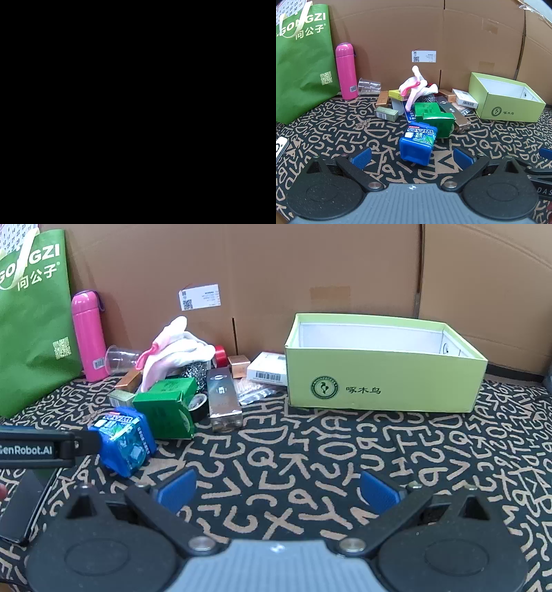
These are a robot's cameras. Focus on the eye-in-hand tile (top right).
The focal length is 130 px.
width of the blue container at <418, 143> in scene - 5 centimeters.
